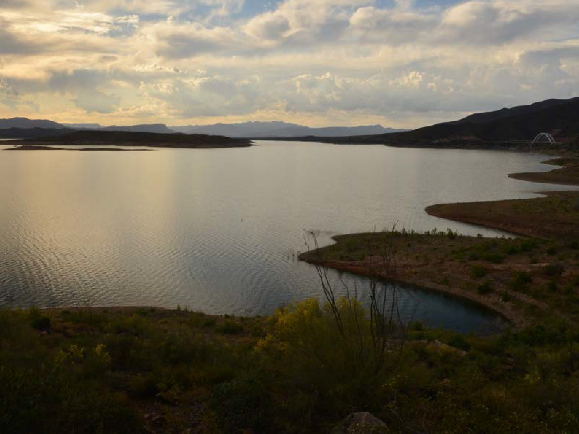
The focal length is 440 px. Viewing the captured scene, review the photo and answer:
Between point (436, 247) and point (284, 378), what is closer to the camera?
point (284, 378)

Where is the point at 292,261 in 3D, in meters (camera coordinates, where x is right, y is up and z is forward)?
(0.22, -2.77, 27.38)

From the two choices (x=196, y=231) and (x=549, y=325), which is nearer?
(x=549, y=325)

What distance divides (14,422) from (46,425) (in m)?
0.39

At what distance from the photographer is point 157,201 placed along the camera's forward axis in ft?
160

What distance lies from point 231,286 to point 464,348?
1277 cm

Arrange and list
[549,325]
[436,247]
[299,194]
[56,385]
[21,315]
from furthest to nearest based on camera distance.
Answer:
[299,194]
[436,247]
[549,325]
[21,315]
[56,385]

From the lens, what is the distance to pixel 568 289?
19.1m

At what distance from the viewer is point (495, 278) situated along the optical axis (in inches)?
875

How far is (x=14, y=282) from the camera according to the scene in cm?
2239

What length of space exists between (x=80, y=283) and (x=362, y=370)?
747 inches

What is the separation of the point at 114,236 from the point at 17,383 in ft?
91.4

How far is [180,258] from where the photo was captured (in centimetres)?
2749

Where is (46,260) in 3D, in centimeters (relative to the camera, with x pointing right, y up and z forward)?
(-1415, -255, 2610)

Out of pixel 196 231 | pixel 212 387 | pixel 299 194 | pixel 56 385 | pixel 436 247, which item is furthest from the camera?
pixel 299 194

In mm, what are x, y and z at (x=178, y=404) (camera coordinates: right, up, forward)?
(-2009, -3387, 8039)

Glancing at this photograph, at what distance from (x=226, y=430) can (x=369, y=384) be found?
259cm

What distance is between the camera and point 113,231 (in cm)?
3407

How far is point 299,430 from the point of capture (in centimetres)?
707

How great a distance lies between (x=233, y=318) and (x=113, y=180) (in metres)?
55.4

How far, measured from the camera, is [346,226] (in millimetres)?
37068

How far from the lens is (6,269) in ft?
79.0

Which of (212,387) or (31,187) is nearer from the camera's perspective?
(212,387)
